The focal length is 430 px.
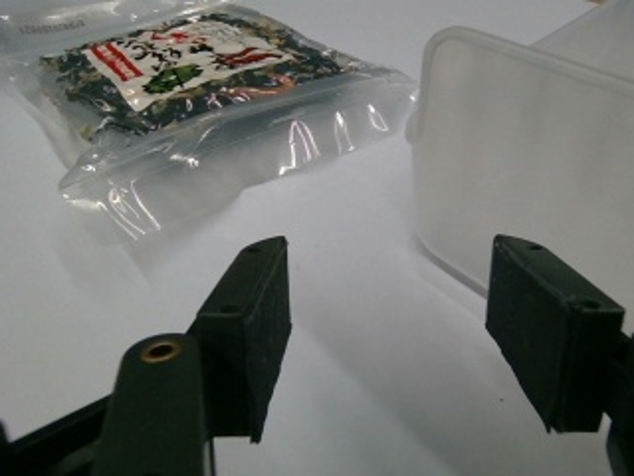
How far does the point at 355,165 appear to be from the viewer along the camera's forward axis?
0.221 meters

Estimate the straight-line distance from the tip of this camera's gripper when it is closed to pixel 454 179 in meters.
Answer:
0.039

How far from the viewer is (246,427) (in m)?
0.072

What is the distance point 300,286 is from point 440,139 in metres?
0.079

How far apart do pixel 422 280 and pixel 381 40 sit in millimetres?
233

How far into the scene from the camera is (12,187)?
23.1 cm

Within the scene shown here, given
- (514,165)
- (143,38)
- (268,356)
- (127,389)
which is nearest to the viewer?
(127,389)

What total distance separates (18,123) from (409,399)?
0.914ft

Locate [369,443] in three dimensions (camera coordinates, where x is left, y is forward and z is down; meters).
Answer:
(-0.016, 0.127, 0.061)

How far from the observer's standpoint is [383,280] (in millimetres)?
168

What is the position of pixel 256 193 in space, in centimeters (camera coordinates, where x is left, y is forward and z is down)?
(2.9, 21.2, -2.2)

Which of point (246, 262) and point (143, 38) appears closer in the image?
point (246, 262)

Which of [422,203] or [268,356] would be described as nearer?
[268,356]

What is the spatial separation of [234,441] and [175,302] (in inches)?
2.39

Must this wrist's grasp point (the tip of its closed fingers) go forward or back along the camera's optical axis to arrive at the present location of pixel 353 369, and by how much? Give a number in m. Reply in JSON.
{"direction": "forward", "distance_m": 0.033}

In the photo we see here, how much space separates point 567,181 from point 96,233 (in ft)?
0.625

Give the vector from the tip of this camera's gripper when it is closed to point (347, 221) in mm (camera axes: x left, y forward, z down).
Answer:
(4, 82, -14)

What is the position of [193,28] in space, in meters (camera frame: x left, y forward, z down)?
(0.086, 0.310, -0.147)

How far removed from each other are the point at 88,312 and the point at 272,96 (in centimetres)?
13.6

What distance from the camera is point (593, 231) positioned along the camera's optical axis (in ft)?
0.331

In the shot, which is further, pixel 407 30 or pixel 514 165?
pixel 407 30

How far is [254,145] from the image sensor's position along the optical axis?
0.231 m

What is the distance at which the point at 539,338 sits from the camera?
0.074 m

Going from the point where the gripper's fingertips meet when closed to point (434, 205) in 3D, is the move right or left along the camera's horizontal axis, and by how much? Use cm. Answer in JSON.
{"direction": "right", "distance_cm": 2.2}

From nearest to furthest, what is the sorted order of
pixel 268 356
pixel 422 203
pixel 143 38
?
pixel 268 356 → pixel 422 203 → pixel 143 38

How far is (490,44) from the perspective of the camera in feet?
0.311

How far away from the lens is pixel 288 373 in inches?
5.73
